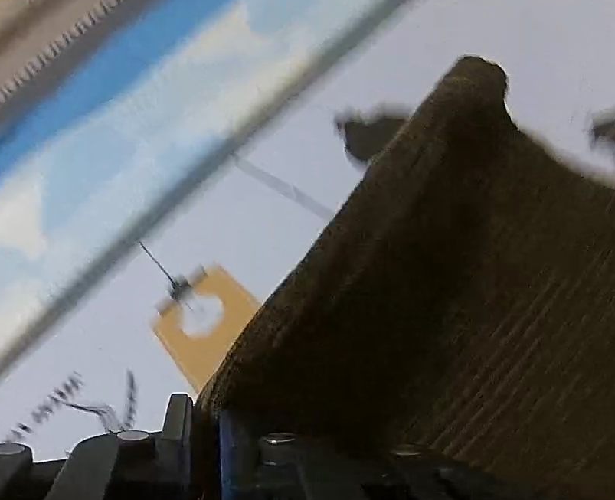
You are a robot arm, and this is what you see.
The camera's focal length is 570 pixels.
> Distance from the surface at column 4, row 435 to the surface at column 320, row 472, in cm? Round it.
35 centimeters
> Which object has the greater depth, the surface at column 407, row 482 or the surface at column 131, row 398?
the surface at column 131, row 398
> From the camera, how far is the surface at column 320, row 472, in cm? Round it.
8 centimeters
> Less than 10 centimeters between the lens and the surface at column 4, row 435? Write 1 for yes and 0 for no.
0
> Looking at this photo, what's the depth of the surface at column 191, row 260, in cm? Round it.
38 centimeters
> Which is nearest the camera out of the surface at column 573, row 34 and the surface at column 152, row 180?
the surface at column 573, row 34
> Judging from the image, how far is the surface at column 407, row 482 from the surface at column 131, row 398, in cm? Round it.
27 centimeters
